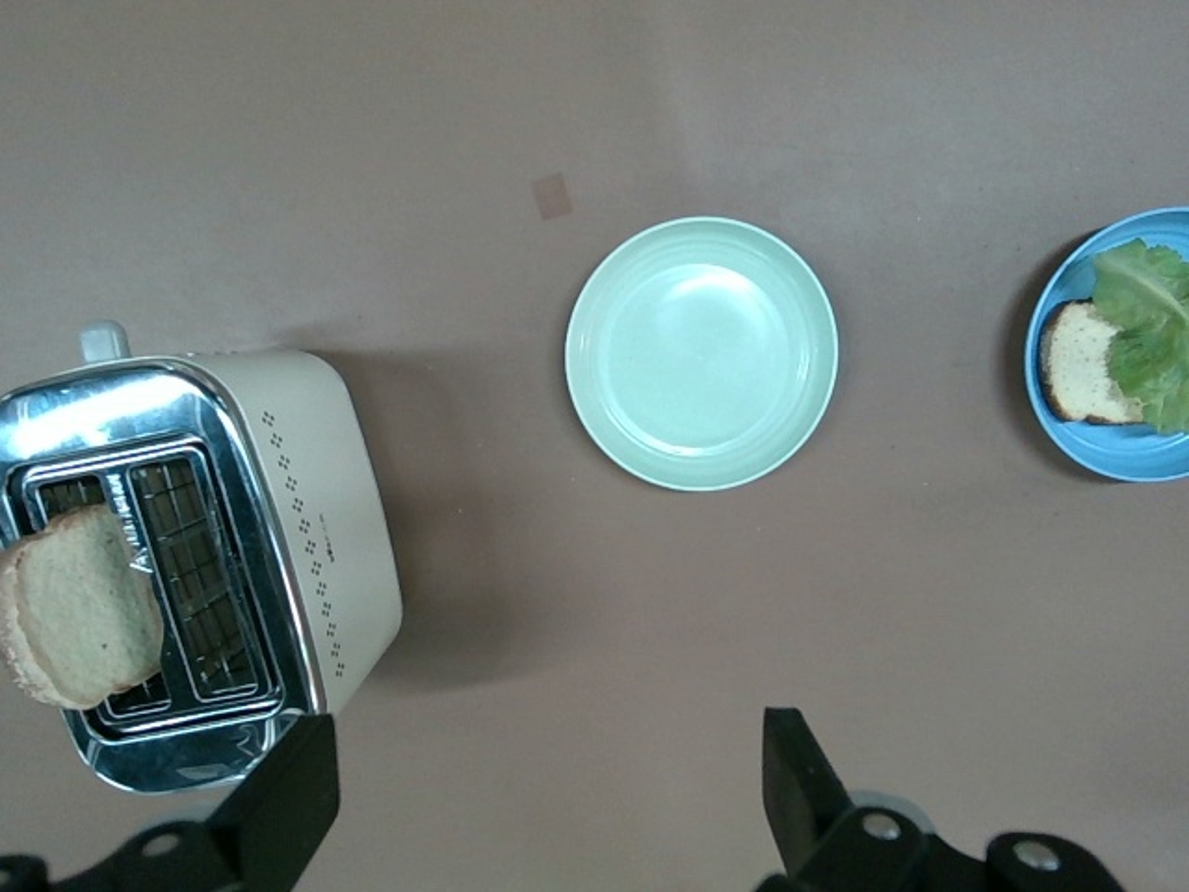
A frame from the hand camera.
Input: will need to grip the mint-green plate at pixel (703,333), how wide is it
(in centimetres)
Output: It measures about 19.9 centimetres.
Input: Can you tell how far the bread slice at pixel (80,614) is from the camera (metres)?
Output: 0.380 metres.
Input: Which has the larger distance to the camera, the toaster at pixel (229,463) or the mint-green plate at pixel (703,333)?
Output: The mint-green plate.
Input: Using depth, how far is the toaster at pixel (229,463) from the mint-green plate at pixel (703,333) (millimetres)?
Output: Close to 331 millimetres.
